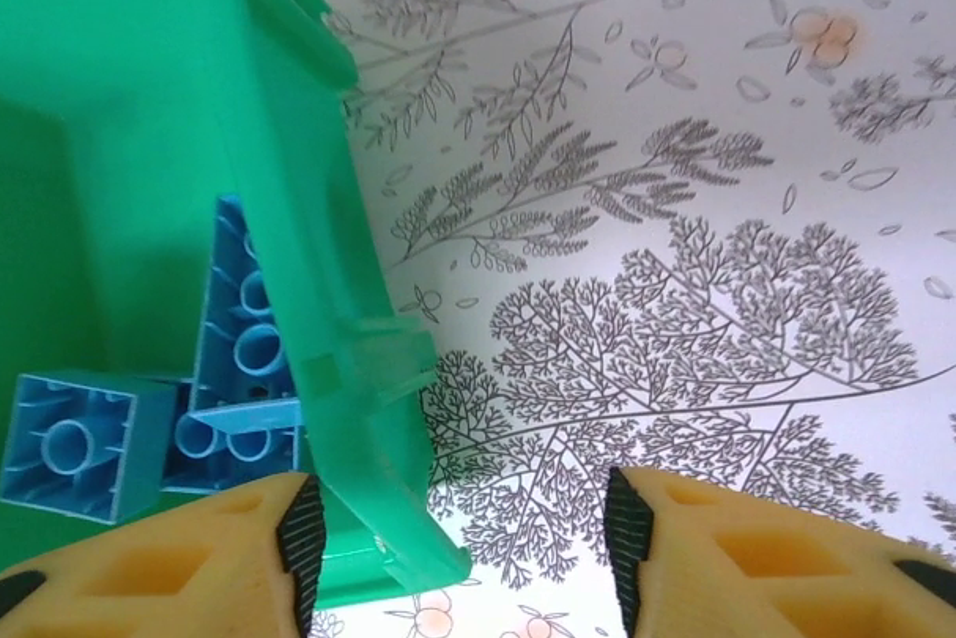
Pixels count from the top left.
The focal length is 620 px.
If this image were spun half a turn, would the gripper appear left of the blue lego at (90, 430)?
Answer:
yes
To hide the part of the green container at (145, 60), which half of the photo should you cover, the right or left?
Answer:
left
